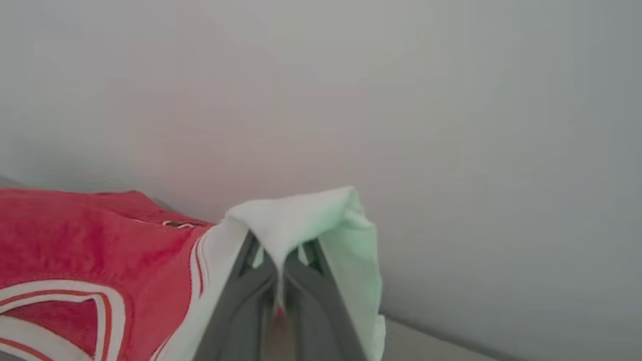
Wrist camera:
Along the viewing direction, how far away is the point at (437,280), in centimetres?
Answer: Approx. 41.5 centimetres.
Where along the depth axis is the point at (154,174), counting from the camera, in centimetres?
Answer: Approx. 41.0 centimetres.
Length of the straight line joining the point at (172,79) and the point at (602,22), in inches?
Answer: Approx. 12.1 inches.
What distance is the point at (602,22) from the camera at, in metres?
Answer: Approx. 0.228 metres.
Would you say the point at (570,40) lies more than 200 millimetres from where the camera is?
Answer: Yep.
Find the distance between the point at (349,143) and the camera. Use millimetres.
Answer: Approx. 324 millimetres.
